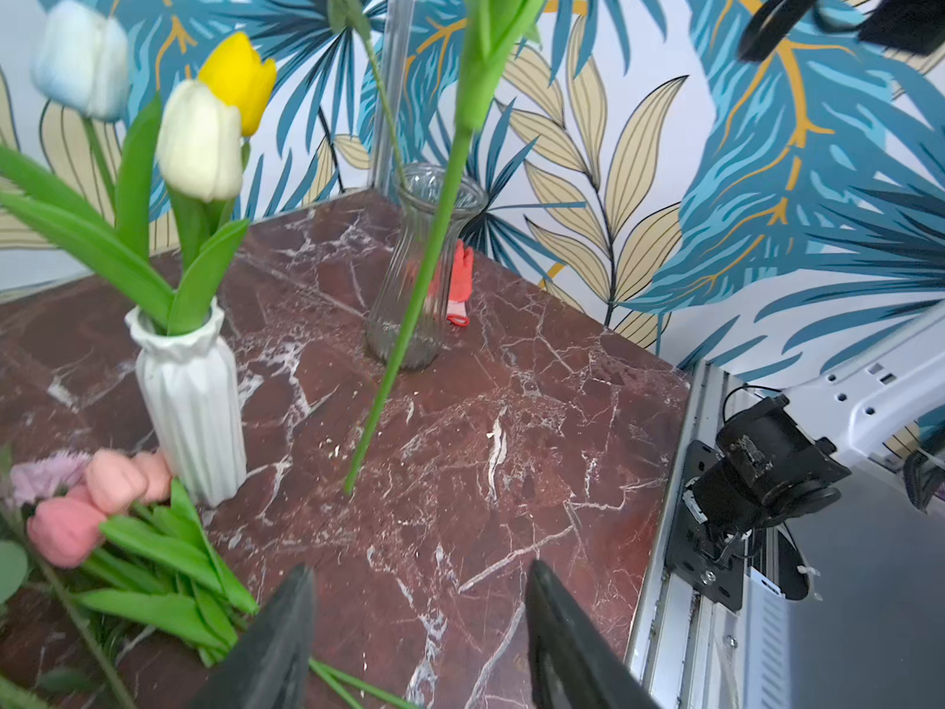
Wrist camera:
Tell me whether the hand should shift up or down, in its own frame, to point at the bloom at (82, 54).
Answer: Up.
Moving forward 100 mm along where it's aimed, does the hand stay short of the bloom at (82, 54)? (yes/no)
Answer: Yes.
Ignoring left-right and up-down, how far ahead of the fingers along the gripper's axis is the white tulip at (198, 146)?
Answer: 12.9 cm.
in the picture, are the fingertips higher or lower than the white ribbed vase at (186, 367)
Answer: Lower.
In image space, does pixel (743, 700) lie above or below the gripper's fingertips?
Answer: Below.
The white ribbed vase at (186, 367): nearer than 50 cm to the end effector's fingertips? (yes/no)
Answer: Yes.
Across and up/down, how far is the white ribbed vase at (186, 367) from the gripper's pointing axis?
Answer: Left: 14.9 cm, down: 3.8 cm.
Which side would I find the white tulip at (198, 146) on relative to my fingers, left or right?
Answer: Left.
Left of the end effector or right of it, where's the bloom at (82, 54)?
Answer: Left.
